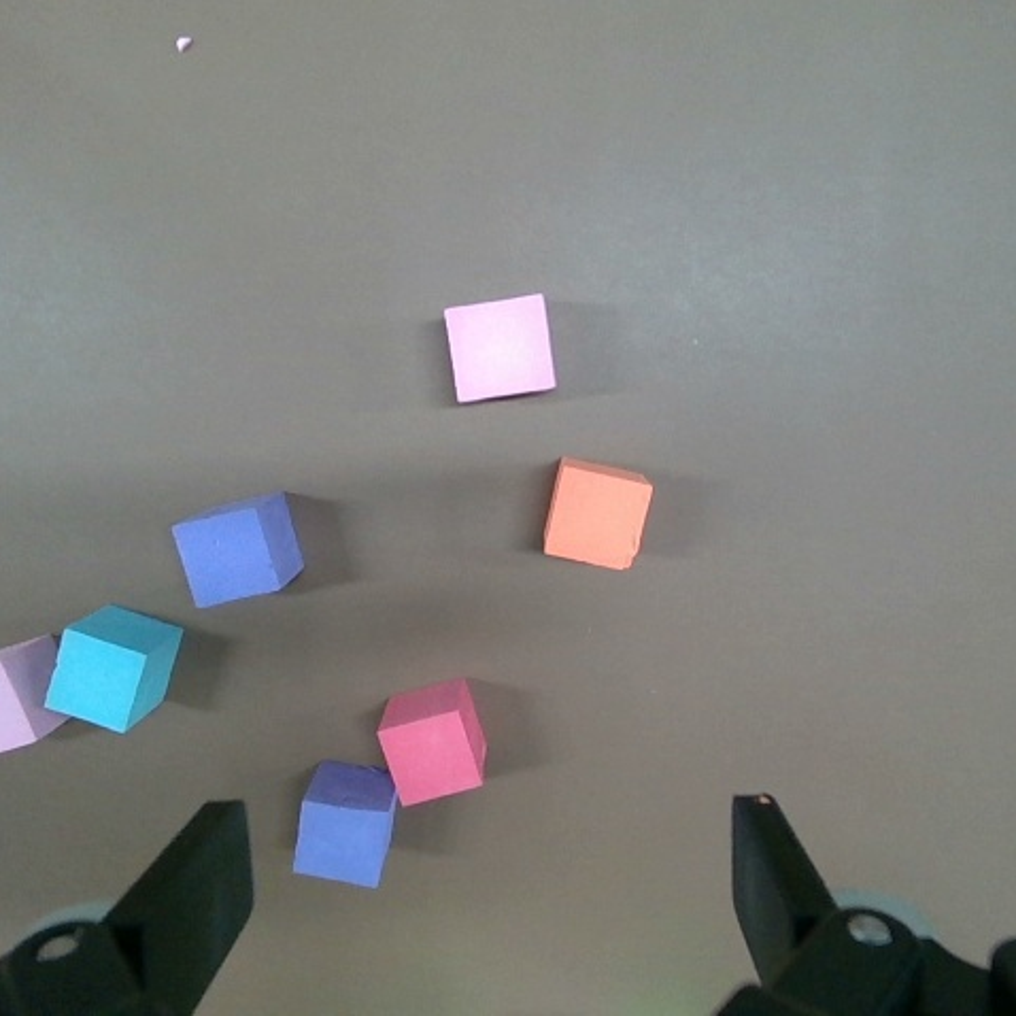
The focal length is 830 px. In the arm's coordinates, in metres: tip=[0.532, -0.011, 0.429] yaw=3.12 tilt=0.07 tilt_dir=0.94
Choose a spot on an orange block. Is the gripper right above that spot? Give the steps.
Orange block: pixel (600, 504)
Where the gripper would land: (548, 490)
Gap right in the image: about 0.035 m
Gap up in the image: about -0.001 m
Image right, in the arm's axes = (cos(yaw), sin(yaw)) = (cos(3.12), sin(3.12)) = (-1.000, 0.022)
Image up, in the arm's axes = (-sin(yaw), cos(yaw)) = (-0.022, -1.000)
Move = gap right * image right + gap up * image up = 0.035 * (-1.000, 0.022) + (-0.001) * (-0.022, -1.000) = (-0.035, 0.002) m
Target = tip + move = (0.532, -0.011) + (-0.035, 0.002) = (0.497, -0.009) m
Distance to move = sqrt((-0.035)^2 + 0.002^2) = 0.035 m
Lined up (within 0.02 m)? 0.035 >= 0.02, so no
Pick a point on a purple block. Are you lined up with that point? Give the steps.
Purple block: pixel (236, 549)
Where the gripper would land: (548, 490)
Gap right in the image: about -0.203 m
Gap up in the image: about -0.029 m
Image right, in the arm's axes = (cos(yaw), sin(yaw)) = (cos(3.12), sin(3.12)) = (-1.000, 0.022)
Image up, in the arm's axes = (-sin(yaw), cos(yaw)) = (-0.022, -1.000)
Move = gap right * image right + gap up * image up = -0.203 * (-1.000, 0.022) + (-0.029) * (-0.022, -1.000) = (0.204, 0.025) m
Target = tip + move = (0.532, -0.011) + (0.204, 0.025) = (0.736, 0.014) m
Distance to move = sqrt(0.204^2 + 0.025^2) = 0.206 m
Lined up (within 0.02 m)? 0.206 >= 0.02, so no
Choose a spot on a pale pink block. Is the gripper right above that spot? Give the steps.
Pale pink block: pixel (496, 336)
Where the gripper would land: (548, 490)
Gap right in the image: about -0.030 m
Gap up in the image: about 0.105 m
Image right, in the arm's axes = (cos(yaw), sin(yaw)) = (cos(3.12), sin(3.12)) = (-1.000, 0.022)
Image up, in the arm's axes = (-sin(yaw), cos(yaw)) = (-0.022, -1.000)
Move = gap right * image right + gap up * image up = -0.030 * (-1.000, 0.022) + 0.105 * (-0.022, -1.000) = (0.028, -0.106) m
Target = tip + move = (0.532, -0.011) + (0.028, -0.106) = (0.560, -0.117) m
Distance to move = sqrt(0.028^2 + (-0.106)^2) = 0.110 m
Lined up (within 0.02 m)? 0.110 >= 0.02, so no
